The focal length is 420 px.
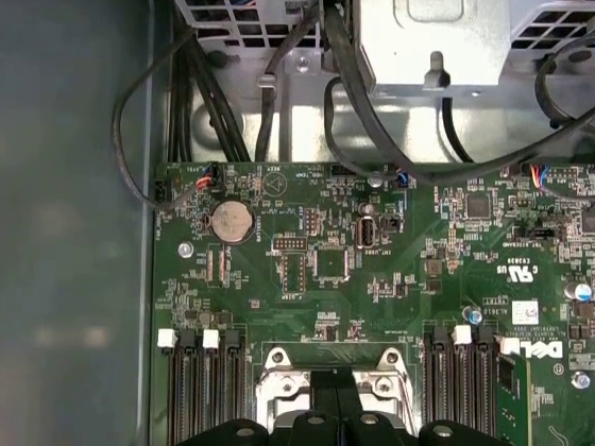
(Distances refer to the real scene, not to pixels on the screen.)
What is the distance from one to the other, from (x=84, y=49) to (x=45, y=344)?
4.01 inches

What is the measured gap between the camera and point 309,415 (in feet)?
0.364

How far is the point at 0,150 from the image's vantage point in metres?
0.110

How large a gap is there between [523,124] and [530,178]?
35mm

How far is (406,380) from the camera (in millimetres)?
203

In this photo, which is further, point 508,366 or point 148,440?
point 148,440

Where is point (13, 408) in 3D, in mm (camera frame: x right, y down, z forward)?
(-78, 51, 118)

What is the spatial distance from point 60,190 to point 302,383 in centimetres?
13.2

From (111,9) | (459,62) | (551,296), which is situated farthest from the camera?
(551,296)

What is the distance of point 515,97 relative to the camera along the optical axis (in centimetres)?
22.5

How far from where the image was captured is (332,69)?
229 millimetres

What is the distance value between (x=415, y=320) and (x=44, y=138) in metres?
0.173

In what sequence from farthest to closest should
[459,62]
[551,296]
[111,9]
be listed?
1. [551,296]
2. [111,9]
3. [459,62]

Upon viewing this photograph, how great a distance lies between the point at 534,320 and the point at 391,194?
0.309 feet

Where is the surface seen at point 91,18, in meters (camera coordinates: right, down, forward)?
(-0.076, -0.076, 0.156)

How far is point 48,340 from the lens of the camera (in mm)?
133

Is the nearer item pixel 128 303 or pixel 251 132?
pixel 128 303

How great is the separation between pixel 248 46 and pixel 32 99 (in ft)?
0.407

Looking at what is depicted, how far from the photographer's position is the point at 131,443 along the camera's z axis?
0.193 meters

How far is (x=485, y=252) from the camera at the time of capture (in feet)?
0.681

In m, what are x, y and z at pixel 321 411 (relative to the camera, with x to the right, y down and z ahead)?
(0.007, 0.051, 0.115)

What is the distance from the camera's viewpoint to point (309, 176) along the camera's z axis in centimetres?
21.2

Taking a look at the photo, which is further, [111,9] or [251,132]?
[251,132]
